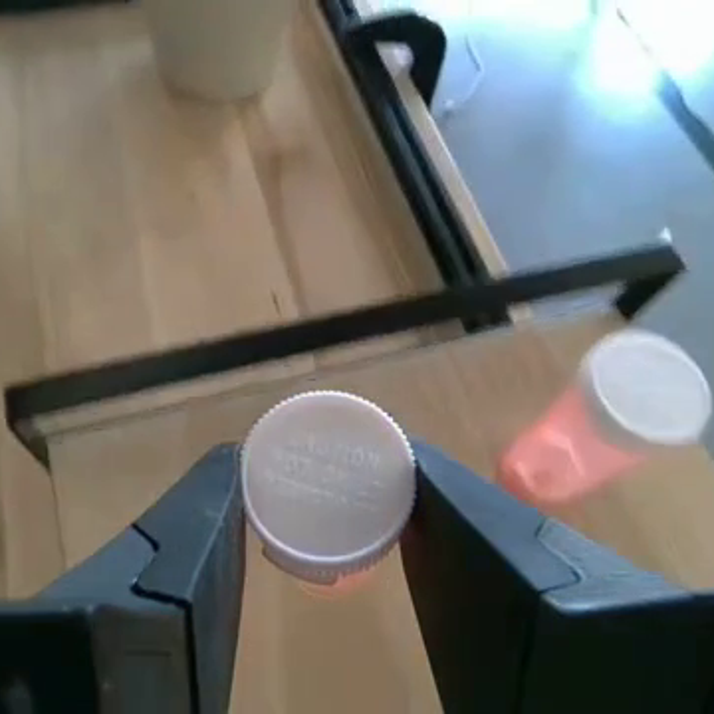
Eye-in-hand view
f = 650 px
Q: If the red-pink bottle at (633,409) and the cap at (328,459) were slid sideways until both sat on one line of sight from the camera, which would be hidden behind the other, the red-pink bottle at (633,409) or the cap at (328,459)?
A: the red-pink bottle
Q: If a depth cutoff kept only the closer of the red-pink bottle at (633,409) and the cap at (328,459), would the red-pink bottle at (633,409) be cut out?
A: yes
